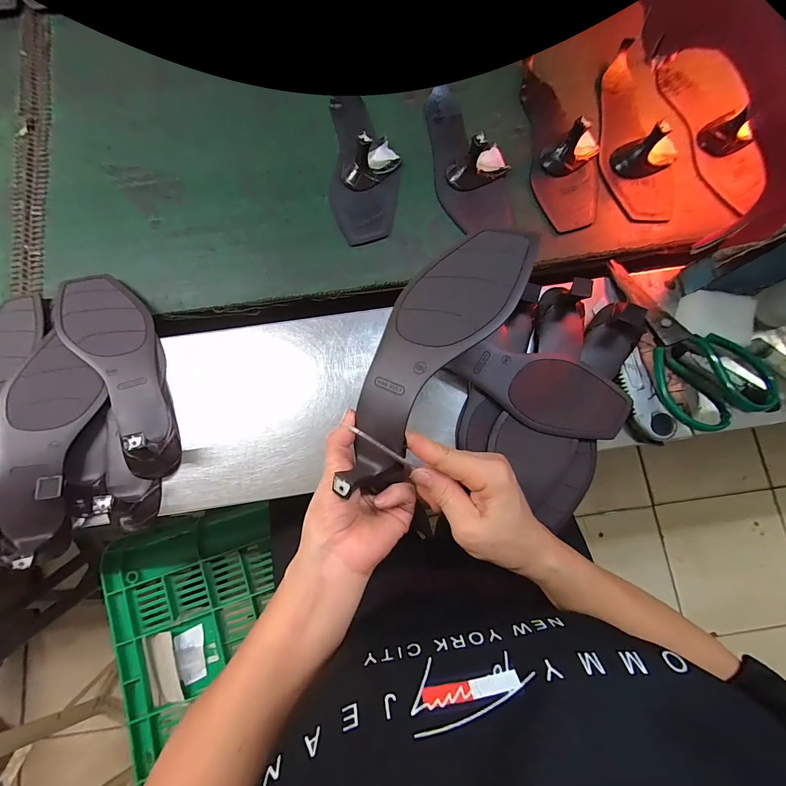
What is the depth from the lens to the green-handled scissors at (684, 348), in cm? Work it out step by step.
Opposite edges: (611, 282), (780, 394)
Real span across the view ≈ 21.7 cm
Span in the image = √((780 − 611)² + (394 − 282)²) = 203 px
Focal length ≈ 350 px
Depth = focal length × real span / span in the image = 350 × 21.7 / 203 = 37.4 cm
